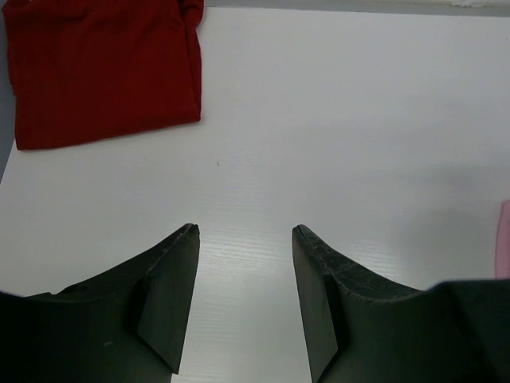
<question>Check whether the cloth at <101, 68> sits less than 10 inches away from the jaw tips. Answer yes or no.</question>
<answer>No</answer>
